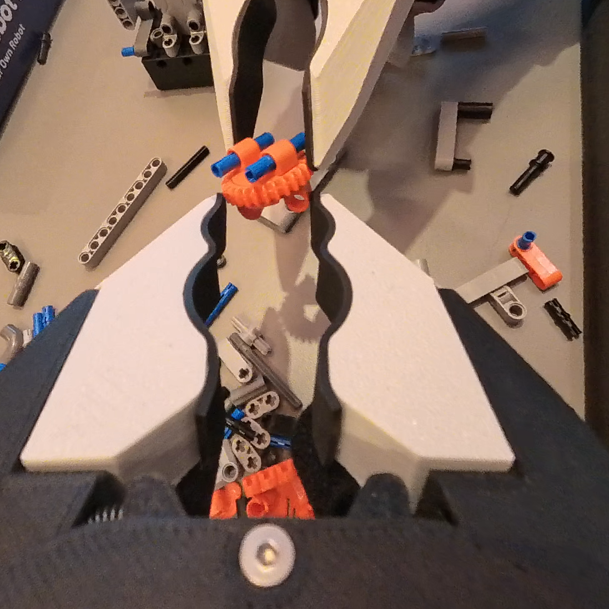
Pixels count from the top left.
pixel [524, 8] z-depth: 23.9 centimetres
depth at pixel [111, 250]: 23.2 centimetres
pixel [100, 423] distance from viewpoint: 6.8 centimetres
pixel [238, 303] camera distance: 21.5 centimetres
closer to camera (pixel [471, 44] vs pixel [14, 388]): Pixel [14, 388]
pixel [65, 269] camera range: 23.4 centimetres
